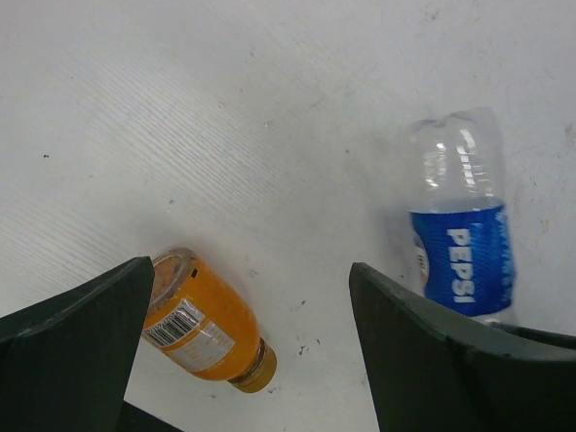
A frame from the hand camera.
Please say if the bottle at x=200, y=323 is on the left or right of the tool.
left
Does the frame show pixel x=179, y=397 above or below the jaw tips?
below
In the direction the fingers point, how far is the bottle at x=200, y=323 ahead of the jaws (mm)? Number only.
20
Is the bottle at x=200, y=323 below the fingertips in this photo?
yes
